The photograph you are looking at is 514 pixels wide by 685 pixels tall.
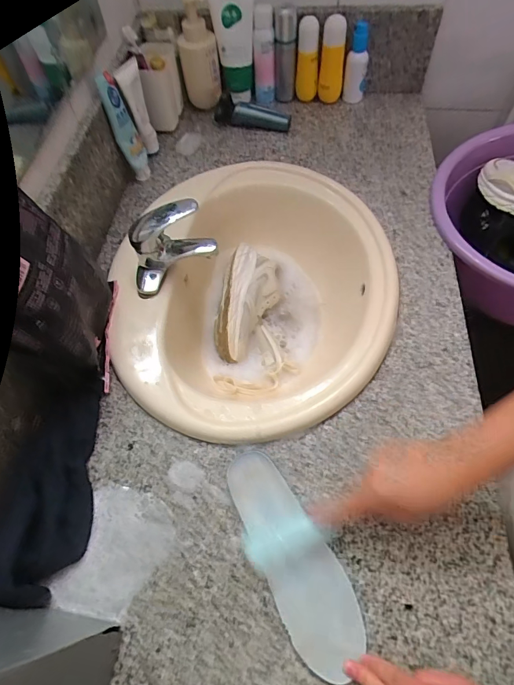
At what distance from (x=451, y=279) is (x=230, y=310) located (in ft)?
1.169

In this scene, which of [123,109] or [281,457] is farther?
[123,109]

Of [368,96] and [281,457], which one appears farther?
[368,96]

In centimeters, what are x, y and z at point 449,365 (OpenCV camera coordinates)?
(26.9, 3.2, 55.5)

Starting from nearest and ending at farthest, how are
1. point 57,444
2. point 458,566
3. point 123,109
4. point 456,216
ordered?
point 458,566
point 57,444
point 123,109
point 456,216

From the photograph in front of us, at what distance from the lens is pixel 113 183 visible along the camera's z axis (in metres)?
0.719

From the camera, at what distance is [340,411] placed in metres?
0.528

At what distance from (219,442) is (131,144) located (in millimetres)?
574

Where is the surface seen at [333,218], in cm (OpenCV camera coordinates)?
(14.1, -23.0, 73.8)

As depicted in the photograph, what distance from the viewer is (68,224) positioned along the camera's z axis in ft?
1.944

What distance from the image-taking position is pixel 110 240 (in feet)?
2.324

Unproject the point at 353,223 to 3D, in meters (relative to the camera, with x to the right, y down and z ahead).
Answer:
(0.176, -0.215, 0.720)

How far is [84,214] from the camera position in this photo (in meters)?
0.631

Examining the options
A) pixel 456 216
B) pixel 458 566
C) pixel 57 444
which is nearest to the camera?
pixel 458 566

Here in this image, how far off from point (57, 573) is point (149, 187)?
64.7 centimetres

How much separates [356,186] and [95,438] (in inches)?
24.18

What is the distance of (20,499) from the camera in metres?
0.456

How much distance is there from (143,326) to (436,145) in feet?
2.897

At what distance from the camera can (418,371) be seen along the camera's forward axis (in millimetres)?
553

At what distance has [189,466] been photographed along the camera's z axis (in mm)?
500

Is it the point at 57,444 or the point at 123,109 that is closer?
the point at 57,444

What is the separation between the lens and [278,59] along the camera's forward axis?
82.9 centimetres

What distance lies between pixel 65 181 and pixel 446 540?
0.684 metres
